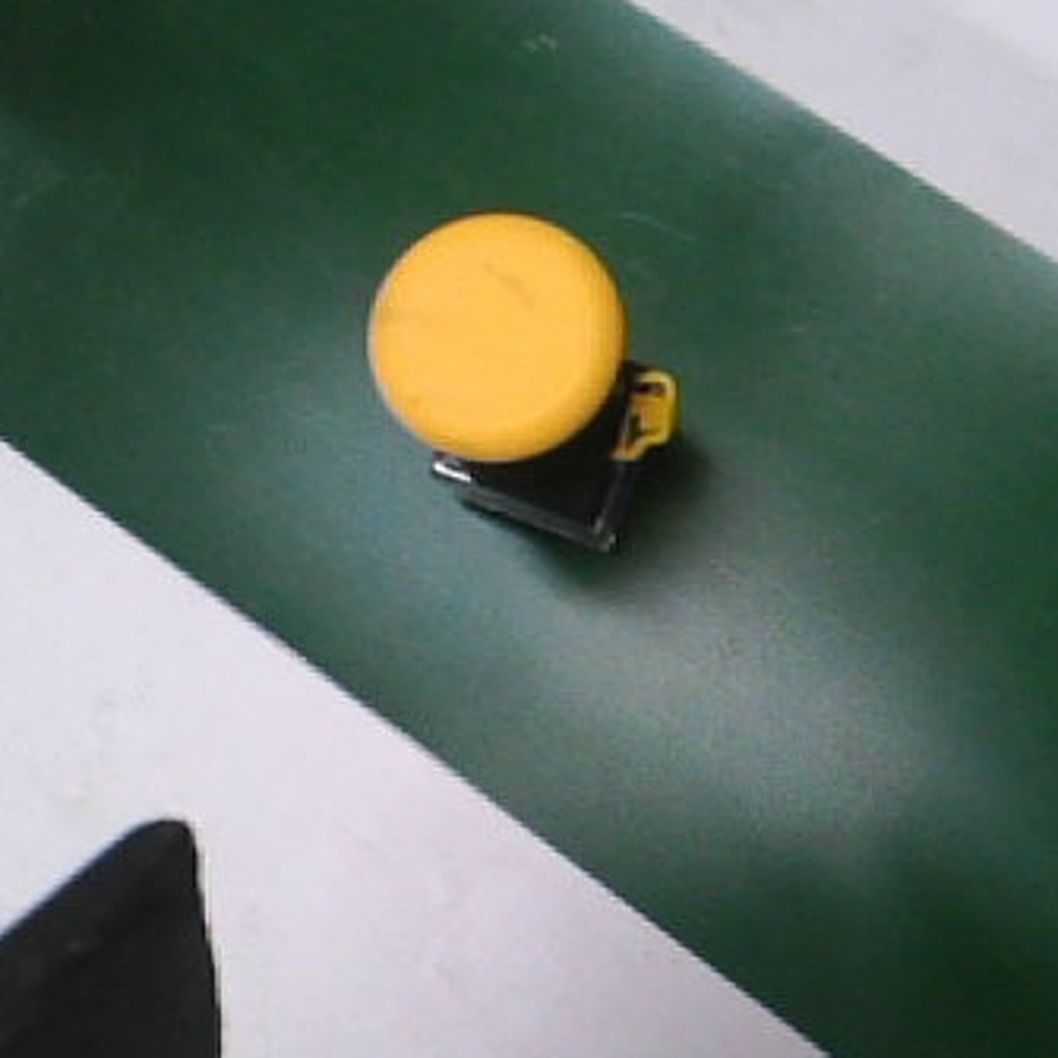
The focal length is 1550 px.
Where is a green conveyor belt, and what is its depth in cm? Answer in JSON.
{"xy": [983, 566], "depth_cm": 28.8}
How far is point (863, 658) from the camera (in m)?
0.285
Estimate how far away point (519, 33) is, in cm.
31.7
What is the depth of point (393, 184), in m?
0.311
